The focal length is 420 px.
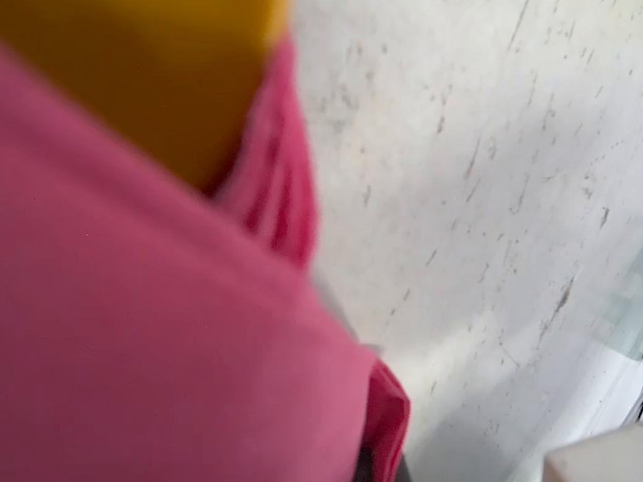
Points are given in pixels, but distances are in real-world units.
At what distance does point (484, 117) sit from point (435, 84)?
0.063 ft

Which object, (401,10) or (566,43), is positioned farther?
(566,43)

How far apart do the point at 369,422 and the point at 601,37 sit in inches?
4.66

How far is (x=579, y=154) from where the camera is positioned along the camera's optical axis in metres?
0.125

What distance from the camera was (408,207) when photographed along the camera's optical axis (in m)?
0.080

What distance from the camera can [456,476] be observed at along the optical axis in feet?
0.461

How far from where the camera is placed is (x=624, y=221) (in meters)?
0.188

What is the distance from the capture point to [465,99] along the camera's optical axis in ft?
0.262

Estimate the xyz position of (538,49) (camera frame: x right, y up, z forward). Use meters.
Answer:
(0.051, 0.042, 0.091)

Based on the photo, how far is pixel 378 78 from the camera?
0.213 ft

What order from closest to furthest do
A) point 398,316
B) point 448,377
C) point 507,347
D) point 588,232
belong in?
point 398,316 < point 448,377 < point 507,347 < point 588,232

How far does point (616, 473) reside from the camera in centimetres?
6.2

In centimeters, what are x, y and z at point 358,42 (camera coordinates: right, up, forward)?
(0.6, 2.7, 6.1)

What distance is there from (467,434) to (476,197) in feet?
0.271

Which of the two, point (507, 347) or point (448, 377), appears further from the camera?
point (507, 347)

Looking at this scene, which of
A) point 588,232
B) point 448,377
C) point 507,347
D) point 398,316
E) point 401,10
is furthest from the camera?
point 588,232

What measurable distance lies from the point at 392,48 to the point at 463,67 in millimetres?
20

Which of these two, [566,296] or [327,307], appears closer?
[327,307]

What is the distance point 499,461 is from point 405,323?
0.118 m

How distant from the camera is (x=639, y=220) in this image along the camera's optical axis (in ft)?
0.682

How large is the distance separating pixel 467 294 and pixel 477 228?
0.057ft

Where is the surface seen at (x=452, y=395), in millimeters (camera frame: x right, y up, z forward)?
(39, -42, 119)

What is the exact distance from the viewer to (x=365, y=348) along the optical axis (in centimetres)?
8.3
